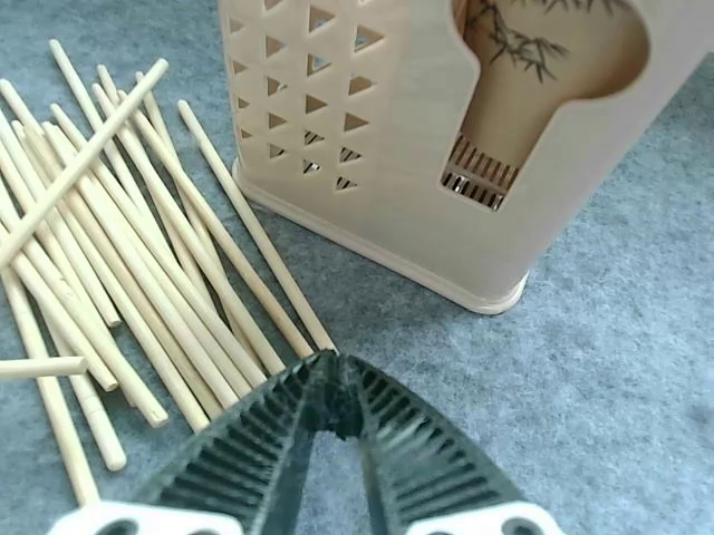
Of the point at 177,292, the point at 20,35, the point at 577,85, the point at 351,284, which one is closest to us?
the point at 577,85

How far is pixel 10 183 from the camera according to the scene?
20.6 cm

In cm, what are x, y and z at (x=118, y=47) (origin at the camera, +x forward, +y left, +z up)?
(27.4, 13.6, 12.0)

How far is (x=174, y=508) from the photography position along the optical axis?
0.244 ft

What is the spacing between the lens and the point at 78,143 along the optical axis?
22.3cm

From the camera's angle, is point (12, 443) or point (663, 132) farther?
point (663, 132)

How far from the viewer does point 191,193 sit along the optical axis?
217 millimetres

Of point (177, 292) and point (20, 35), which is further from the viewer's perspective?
point (20, 35)

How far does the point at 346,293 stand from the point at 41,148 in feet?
0.473

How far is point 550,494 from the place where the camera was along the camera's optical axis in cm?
17.9

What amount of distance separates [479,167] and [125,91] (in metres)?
0.176

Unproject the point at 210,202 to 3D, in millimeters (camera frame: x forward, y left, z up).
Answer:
(226, 72, 30)

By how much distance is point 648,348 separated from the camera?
0.724ft

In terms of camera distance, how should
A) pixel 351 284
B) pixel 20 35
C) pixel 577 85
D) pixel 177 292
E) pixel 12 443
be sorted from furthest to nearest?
pixel 20 35 → pixel 351 284 → pixel 177 292 → pixel 12 443 → pixel 577 85

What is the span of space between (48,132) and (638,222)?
28.7cm

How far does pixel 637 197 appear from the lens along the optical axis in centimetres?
27.5

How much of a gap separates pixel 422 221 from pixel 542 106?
0.065 m

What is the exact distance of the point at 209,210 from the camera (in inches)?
8.44

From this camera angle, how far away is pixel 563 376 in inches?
8.12

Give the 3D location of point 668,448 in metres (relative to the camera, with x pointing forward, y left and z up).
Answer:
(0.196, -0.116, -0.070)

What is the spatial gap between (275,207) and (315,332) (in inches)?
2.54

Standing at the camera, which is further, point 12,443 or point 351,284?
point 351,284

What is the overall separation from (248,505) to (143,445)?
0.353 ft
